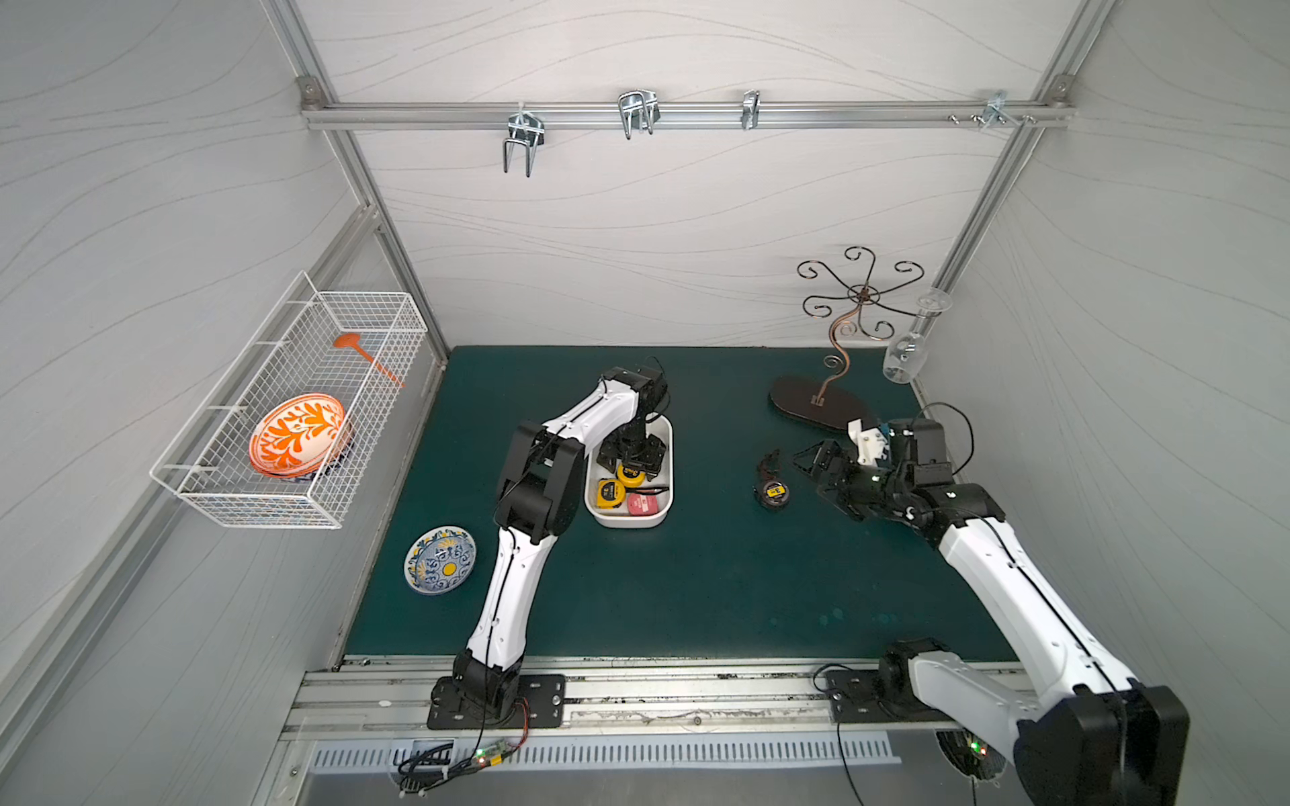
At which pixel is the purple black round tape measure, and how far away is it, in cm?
(776, 491), 94.4 cm
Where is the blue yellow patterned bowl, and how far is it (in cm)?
(444, 556), 88.5 cm
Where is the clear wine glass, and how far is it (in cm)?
(904, 355), 90.5 cm
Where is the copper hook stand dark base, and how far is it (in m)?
(828, 400), 1.109 m
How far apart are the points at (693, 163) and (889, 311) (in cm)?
44.8
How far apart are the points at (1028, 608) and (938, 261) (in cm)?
84.5
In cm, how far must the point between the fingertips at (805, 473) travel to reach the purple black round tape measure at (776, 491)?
15.0
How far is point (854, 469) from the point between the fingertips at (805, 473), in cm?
10.5
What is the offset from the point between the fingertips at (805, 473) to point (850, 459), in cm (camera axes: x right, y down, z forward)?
3.8, -3.7, -9.5
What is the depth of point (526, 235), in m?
1.022
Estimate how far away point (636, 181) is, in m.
0.939
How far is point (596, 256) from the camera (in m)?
1.075
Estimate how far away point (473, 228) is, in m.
1.001
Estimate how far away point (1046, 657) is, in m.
0.433
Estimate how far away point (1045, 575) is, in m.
0.855
